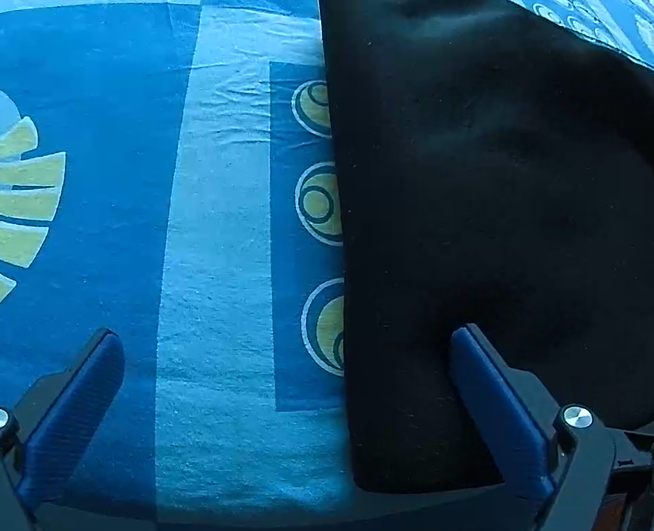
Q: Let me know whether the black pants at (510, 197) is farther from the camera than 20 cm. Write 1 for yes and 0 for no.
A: 0
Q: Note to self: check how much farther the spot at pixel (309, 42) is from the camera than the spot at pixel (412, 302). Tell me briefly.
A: About 6.2 cm.
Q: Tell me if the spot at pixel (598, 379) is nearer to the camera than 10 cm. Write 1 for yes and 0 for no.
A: 0
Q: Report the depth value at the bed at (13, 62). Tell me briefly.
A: It's 15.1 cm away.
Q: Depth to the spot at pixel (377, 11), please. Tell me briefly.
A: 17.3 cm, roughly.
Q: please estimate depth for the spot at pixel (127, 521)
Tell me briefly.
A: Looks like 10.9 cm.
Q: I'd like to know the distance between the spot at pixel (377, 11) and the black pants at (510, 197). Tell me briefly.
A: Approximately 10.7 cm.
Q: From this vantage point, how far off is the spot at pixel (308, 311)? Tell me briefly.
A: 14.6 cm, roughly.
